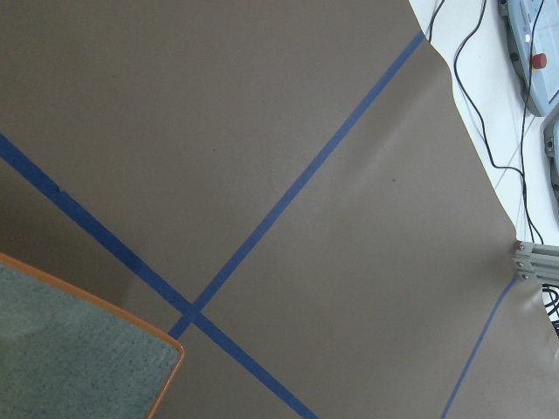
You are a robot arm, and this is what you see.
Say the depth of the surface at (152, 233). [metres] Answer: 0.298
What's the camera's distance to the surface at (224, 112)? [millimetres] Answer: 326
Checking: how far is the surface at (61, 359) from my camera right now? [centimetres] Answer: 22.1
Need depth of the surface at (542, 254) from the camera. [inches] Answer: 23.7
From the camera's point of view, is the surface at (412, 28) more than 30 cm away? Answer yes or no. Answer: yes
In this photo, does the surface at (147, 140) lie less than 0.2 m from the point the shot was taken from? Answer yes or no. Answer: no
